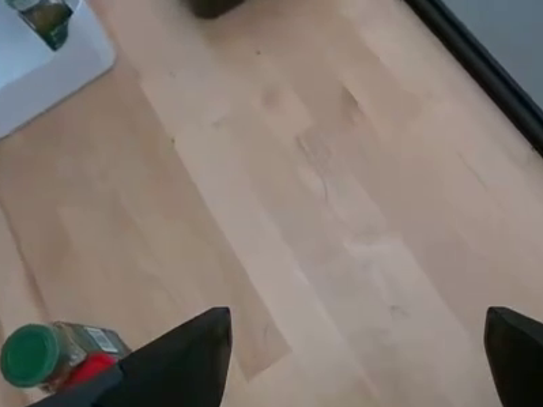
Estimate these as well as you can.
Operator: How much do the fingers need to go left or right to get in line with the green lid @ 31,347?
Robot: 21.2 centimeters to the left
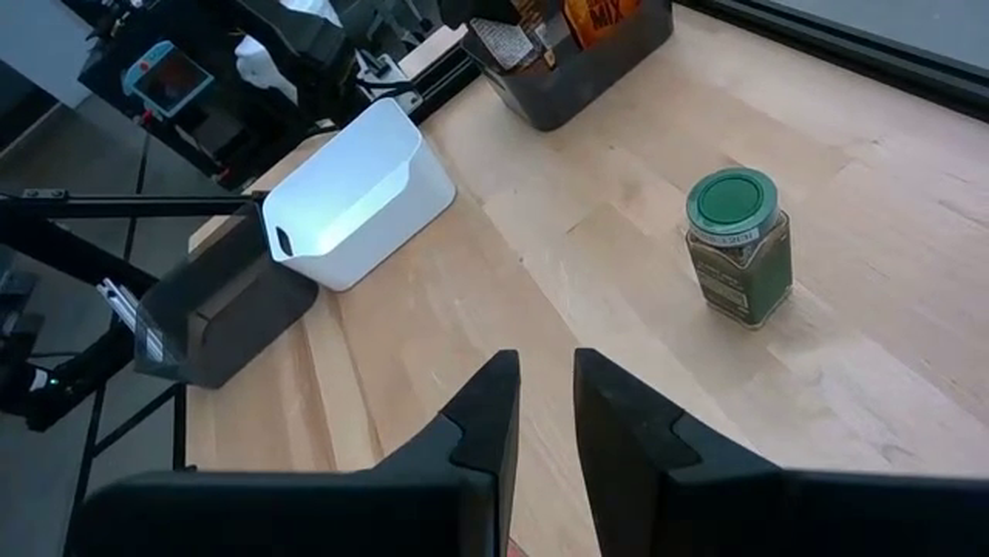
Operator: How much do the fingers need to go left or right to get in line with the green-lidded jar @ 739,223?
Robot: 11.2 centimeters to the right
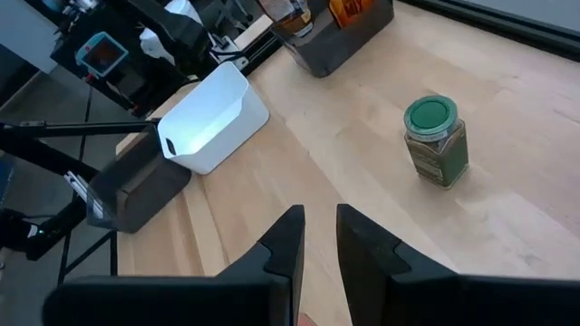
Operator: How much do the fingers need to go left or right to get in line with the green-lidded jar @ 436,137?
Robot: 11.5 centimeters to the right
